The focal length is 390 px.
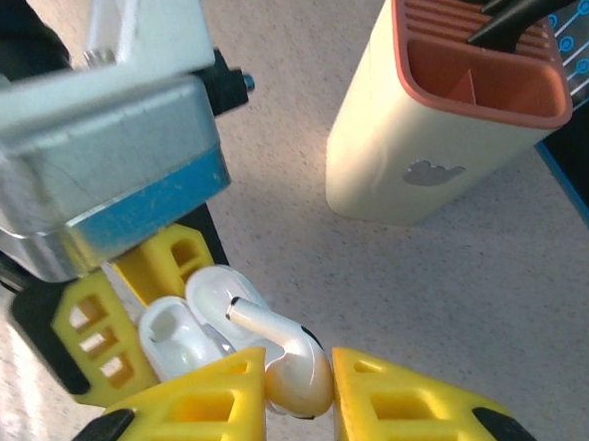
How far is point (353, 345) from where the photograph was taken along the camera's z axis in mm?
382

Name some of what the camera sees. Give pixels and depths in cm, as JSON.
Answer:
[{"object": "open case", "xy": [173, 333], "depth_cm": 13.7}, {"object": "earbud", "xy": [278, 340], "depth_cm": 9.1}]

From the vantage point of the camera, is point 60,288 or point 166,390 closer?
point 166,390

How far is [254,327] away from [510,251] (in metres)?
0.46

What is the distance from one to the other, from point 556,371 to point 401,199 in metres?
0.26

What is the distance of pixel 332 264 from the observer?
0.41 meters

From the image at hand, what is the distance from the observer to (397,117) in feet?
0.90

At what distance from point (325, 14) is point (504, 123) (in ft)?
1.25

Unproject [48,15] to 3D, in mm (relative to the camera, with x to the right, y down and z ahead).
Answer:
(-291, -243, 458)

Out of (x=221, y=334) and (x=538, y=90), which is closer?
(x=221, y=334)

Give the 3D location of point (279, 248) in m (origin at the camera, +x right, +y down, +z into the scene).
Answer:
(-0.015, 0.029, 0.406)

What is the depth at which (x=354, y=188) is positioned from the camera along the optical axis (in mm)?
377

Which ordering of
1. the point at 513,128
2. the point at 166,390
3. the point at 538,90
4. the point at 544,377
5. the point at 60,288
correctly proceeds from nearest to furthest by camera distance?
1. the point at 166,390
2. the point at 60,288
3. the point at 513,128
4. the point at 538,90
5. the point at 544,377

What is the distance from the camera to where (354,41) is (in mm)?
543

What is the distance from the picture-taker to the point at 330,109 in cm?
48.7

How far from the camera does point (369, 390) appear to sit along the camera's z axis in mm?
69

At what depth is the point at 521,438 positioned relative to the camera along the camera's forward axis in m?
0.06

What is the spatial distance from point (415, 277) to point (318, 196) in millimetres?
137
